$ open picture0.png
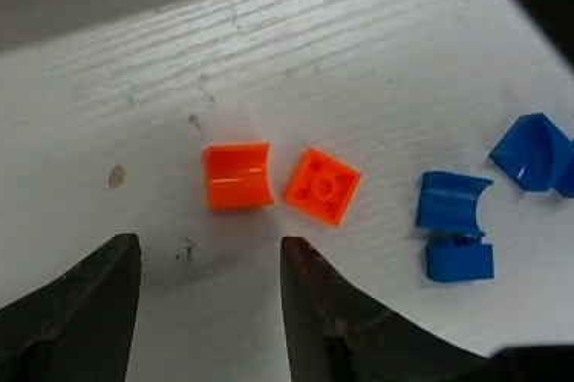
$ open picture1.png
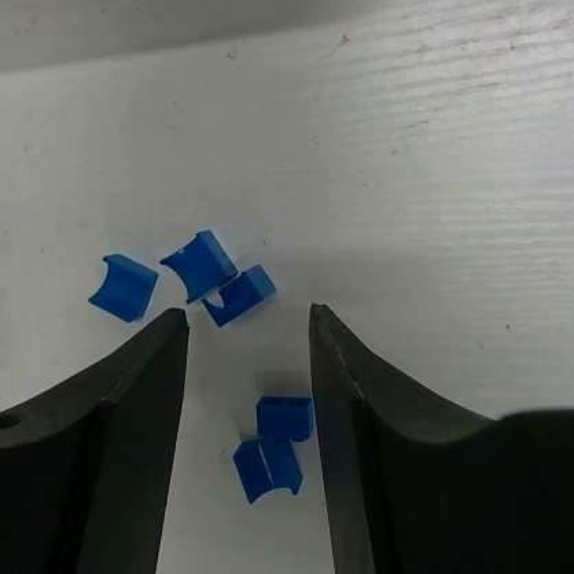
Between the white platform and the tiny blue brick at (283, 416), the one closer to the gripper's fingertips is the tiny blue brick.
